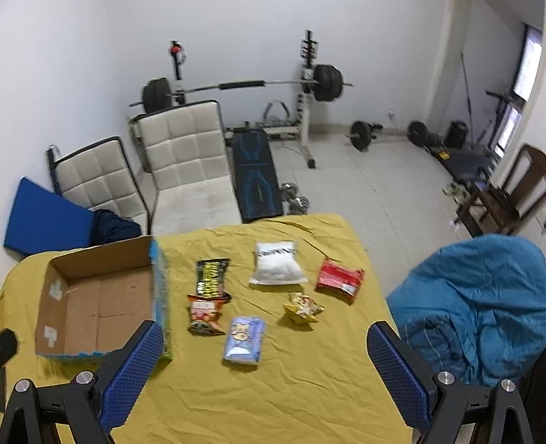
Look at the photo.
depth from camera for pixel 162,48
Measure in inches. approx. 60 inches
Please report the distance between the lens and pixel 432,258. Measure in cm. approx. 85 centimetres
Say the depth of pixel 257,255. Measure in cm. approx. 58 centimetres
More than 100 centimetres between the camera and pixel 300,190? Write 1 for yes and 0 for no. 1
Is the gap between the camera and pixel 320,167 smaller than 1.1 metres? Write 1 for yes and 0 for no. 0
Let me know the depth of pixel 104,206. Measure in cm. approx. 106 centimetres
